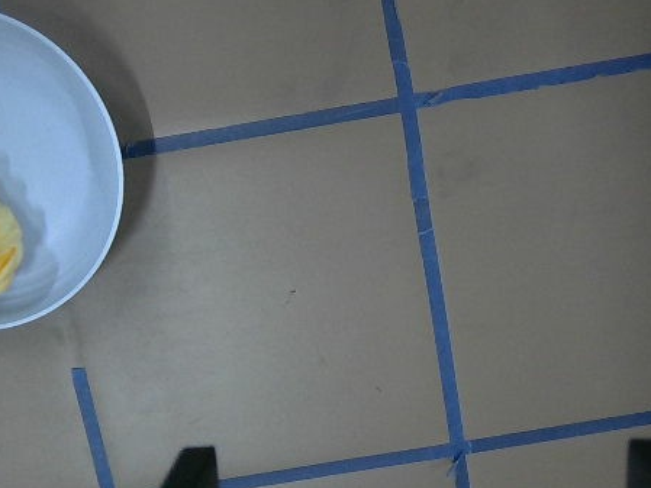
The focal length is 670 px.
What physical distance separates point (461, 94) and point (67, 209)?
26.6 centimetres

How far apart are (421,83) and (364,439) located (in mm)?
245

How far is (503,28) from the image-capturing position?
16.22 inches

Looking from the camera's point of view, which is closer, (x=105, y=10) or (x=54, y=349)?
(x=105, y=10)

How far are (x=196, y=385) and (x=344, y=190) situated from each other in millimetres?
168

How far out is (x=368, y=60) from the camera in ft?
1.38

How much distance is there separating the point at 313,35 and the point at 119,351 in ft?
0.81

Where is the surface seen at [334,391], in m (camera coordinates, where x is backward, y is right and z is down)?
(-0.466, 0.006, 0.101)

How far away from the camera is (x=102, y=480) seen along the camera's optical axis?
488mm

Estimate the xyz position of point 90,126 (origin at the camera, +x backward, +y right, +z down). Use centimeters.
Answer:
(-43.4, -14.8, -7.5)

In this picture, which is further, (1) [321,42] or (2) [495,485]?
(2) [495,485]

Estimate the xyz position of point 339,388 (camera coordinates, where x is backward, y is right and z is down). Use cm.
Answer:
(-46.5, 1.0, 9.9)

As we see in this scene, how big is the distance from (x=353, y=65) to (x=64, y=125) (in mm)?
188

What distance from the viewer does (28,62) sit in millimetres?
430

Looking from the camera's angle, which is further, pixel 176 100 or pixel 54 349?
pixel 54 349

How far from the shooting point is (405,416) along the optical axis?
0.47 m

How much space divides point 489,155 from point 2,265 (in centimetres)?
31.0

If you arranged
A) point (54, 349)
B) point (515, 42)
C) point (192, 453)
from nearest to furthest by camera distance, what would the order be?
1. point (192, 453)
2. point (515, 42)
3. point (54, 349)

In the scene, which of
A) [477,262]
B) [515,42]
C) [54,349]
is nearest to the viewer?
[515,42]

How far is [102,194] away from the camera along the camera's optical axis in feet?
1.45

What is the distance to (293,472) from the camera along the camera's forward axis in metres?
0.48

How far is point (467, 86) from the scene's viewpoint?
42.0 cm

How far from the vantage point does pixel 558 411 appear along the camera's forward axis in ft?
1.51
